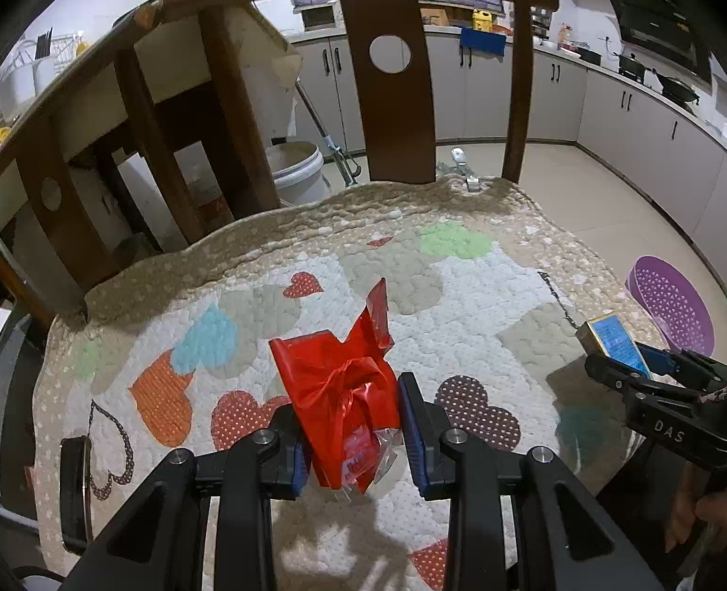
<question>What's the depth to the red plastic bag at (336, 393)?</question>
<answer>8.7 cm.</answer>
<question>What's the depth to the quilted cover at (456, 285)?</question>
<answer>28.7 cm.</answer>
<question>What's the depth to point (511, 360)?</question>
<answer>22.5 cm.</answer>
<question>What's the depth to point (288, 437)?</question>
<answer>7.5 cm.</answer>
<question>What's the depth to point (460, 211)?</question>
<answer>38.0 cm.</answer>
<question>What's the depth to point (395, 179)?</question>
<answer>36.1 cm.</answer>
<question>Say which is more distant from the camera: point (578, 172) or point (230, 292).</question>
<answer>Point (578, 172).</answer>
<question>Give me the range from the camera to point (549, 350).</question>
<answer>22.4 cm.</answer>
